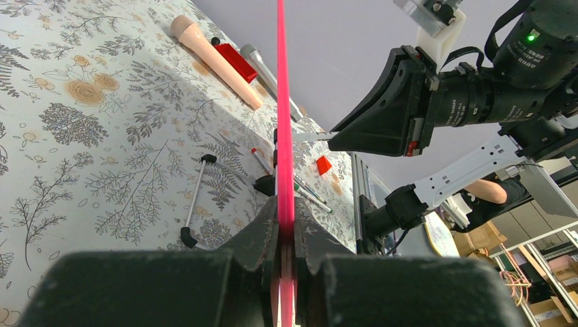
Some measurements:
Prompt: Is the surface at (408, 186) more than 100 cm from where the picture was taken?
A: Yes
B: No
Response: B

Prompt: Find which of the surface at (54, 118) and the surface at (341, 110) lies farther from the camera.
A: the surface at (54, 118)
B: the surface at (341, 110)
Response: B

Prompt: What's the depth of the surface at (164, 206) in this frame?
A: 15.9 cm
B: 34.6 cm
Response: B

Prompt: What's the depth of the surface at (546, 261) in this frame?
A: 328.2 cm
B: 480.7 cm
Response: A

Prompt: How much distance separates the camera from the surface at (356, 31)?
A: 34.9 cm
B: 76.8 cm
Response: B

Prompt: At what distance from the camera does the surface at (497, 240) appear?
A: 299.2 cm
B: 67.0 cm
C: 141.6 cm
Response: A

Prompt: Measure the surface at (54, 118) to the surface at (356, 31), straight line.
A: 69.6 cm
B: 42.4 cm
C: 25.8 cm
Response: A

